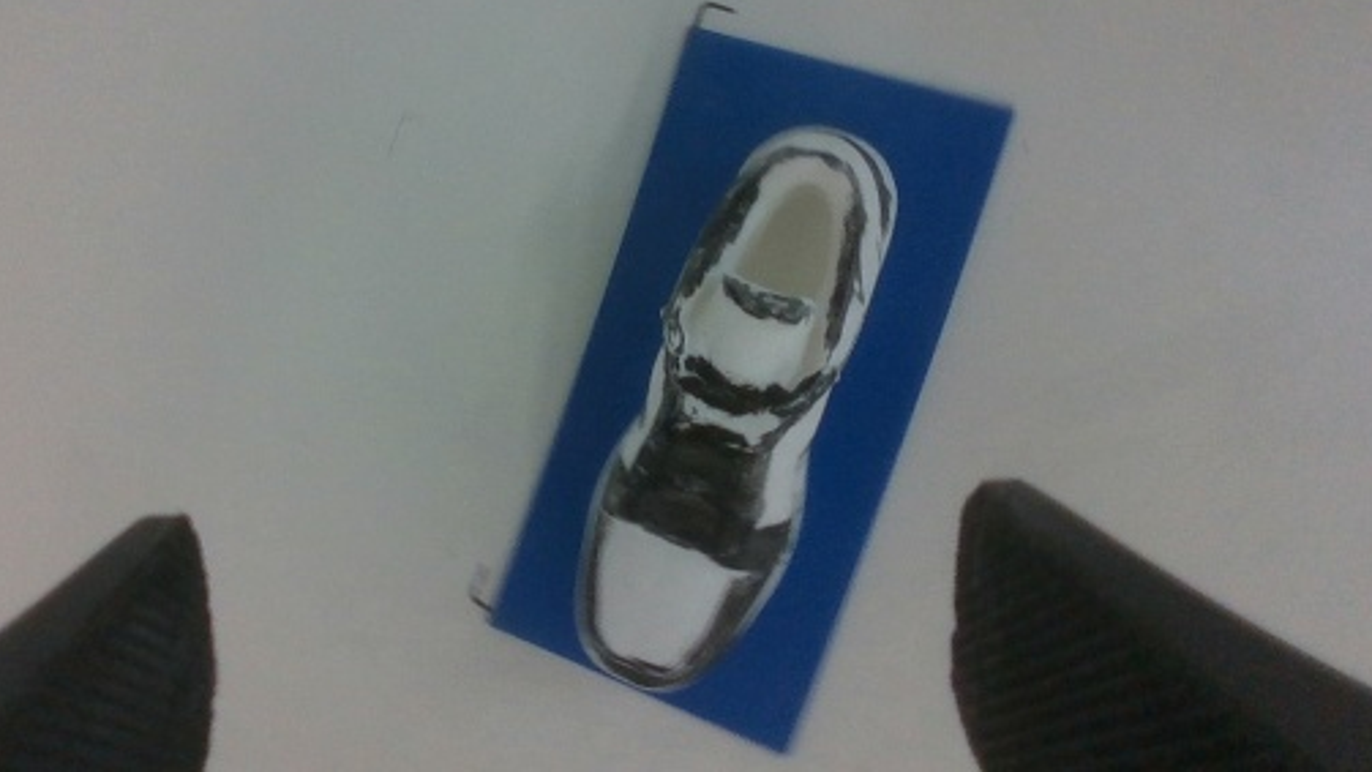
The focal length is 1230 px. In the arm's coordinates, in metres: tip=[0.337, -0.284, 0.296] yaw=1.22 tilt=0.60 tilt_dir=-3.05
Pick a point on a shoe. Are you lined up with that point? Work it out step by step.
Shoe: at (740, 418)
Where the gripper would land if it went straight down: (829, 503)
Error right in the image ≈ -0.016 m
Error up in the image ≈ 0.024 m
Image right, in the arm's axes = (cos(yaw), sin(yaw)) = (cos(1.22), sin(1.22)) = (0.344, 0.939)
Image up, in the arm's axes = (-sin(yaw), cos(yaw)) = (-0.939, 0.344)
Move = error right · image right + error up · image up = -0.016 · (0.344, 0.939) + 0.024 · (-0.939, 0.344) = (-0.028, -0.007) m
Goal = tip + move = (0.337, -0.284) + (-0.028, -0.007) = (0.309, -0.291) m
Distance to move = √((-0.028)² + (-0.007)²) = 0.029 m
Lined up (within 0.02 m)? 0.029 ≥ 0.02, so no
